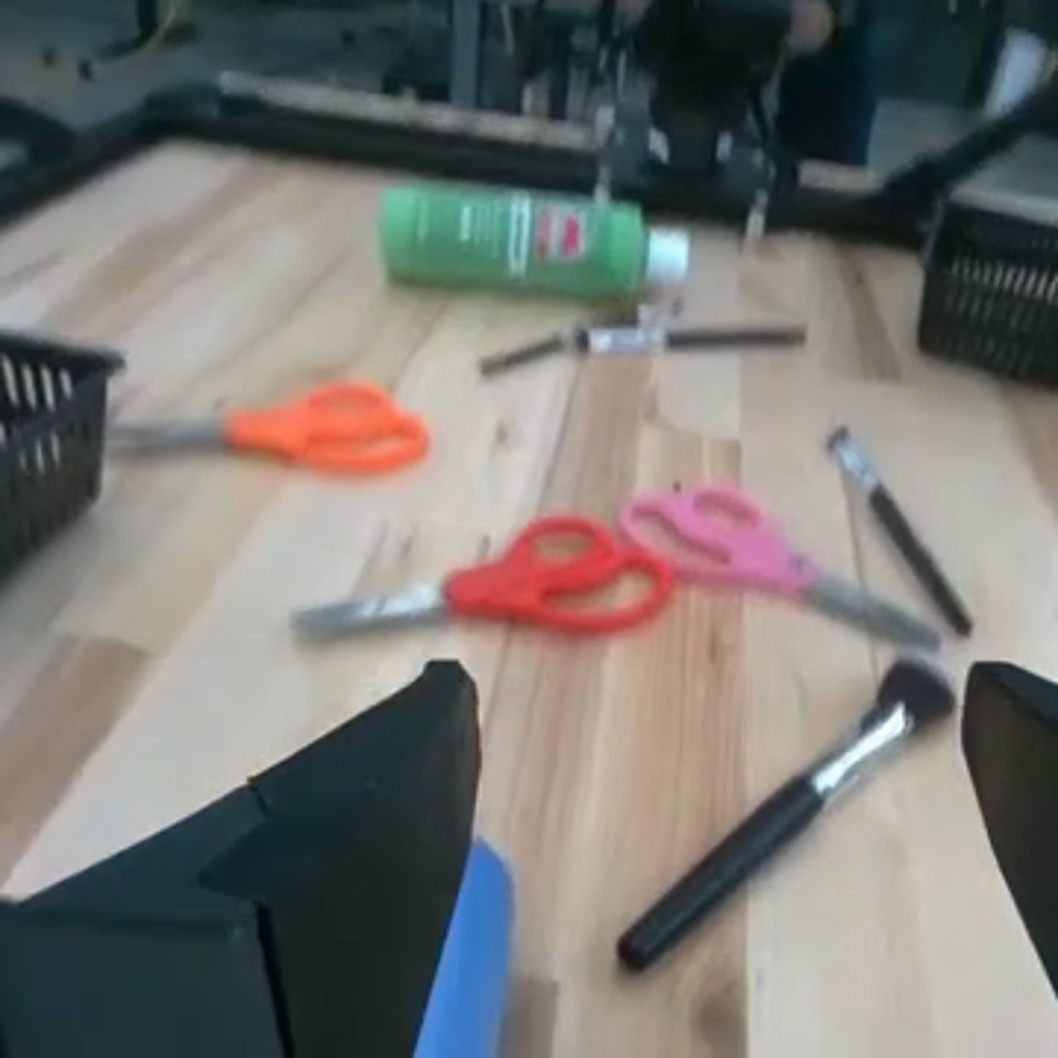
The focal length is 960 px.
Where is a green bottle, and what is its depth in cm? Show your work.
Position in the image: (465, 236)
Endpoints: (379, 229), (689, 257)
Size in the image = sqrt((689 - 379)^2 + (257 - 229)^2) = 311 px
Physical size ≈ 16.5 cm
Depth = focal length * physical size / size in the image = 960 * 16.5 / 311 = 50.9 cm
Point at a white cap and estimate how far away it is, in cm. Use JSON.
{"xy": [668, 245], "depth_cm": 51.9}
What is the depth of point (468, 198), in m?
0.496
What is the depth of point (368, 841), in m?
0.071
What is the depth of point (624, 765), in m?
0.270
